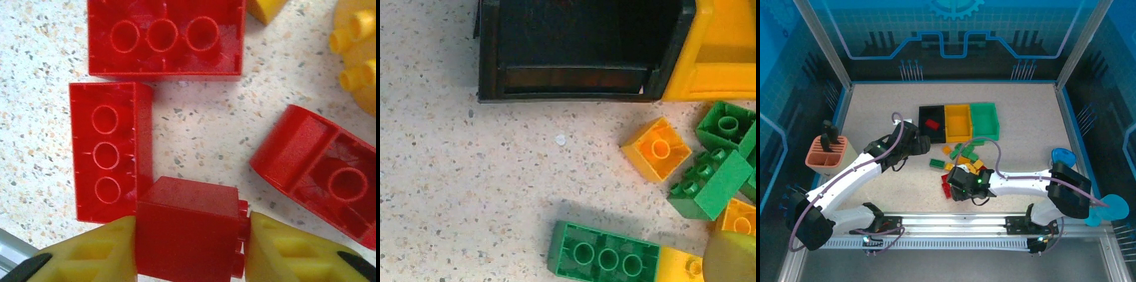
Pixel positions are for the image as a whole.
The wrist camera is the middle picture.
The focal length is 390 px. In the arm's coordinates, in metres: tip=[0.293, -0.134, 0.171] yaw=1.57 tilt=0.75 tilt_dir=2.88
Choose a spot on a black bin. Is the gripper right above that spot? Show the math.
Black bin: at (564, 82)
Going straight down, the gripper lands at: (471, 223)
Offset right in the image ≈ 0.051 m
Offset up in the image ≈ 0.085 m
Image right, in the arm's axes = (cos(yaw), sin(yaw)) = (cos(1.57), sin(1.57)) = (0.001, 1.000)
Image up, in the arm's axes = (-sin(yaw), cos(yaw)) = (-1.000, 0.001)
Move = offset right × image right + offset up × image up = 0.051 × (0.001, 1.000) + 0.085 × (-1.000, 0.001) = (-0.085, 0.051) m
Goal = tip + move = (0.293, -0.134) + (-0.085, 0.051) = (0.208, -0.083) m
Distance to move = √((-0.085)² + 0.051²) = 0.099 m
Lined up (within 0.02 m)? 0.099 ≥ 0.02, so no
